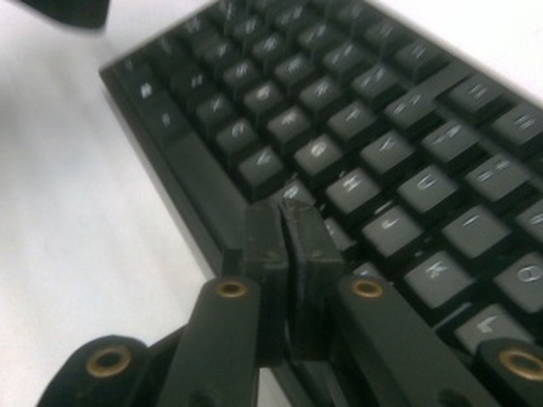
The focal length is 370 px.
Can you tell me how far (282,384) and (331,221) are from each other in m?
0.052

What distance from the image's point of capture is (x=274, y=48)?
0.168 meters

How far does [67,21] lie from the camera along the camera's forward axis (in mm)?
96

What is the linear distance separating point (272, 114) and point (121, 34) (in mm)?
137

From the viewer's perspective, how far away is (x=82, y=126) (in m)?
0.190

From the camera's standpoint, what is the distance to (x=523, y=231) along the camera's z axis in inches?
4.48

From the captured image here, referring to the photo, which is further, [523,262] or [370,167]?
[370,167]

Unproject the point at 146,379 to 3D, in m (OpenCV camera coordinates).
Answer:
(-0.018, 0.025, 0.051)

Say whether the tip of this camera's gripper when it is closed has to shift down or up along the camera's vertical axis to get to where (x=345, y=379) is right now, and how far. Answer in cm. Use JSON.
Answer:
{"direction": "down", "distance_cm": 2.4}

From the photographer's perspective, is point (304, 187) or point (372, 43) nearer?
point (304, 187)

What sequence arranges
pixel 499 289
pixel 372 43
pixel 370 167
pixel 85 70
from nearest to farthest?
pixel 499 289, pixel 370 167, pixel 372 43, pixel 85 70

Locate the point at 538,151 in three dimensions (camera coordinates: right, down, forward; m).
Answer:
(0.087, -0.017, 0.126)

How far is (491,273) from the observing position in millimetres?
109

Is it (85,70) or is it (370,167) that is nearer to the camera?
(370,167)

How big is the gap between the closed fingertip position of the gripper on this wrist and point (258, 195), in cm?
2.4

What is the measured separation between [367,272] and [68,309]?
0.116 metres

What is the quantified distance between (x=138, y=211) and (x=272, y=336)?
108 mm

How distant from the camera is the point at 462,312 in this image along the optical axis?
105mm

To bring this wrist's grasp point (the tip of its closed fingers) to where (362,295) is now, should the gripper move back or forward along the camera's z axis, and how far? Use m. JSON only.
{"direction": "back", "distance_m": 0.046}

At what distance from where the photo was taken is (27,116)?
7.90 inches

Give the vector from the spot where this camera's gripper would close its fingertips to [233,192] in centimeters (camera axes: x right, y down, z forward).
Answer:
(-1.5, -1.1, 2.4)

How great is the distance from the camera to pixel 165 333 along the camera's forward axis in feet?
0.437

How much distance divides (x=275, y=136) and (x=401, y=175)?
0.048 meters

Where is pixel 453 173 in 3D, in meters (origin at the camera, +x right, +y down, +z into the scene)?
(0.061, -0.010, 0.127)

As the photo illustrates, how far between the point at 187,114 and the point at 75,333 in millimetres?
101

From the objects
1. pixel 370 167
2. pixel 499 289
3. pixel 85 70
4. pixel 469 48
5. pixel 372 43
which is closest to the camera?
pixel 499 289

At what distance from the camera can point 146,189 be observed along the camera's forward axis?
0.543ft
